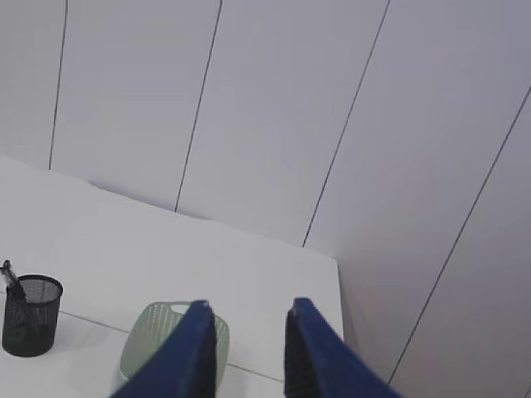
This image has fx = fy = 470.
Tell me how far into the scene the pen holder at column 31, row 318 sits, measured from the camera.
Around 73.7 cm.
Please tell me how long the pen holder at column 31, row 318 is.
Around 12.9 cm.
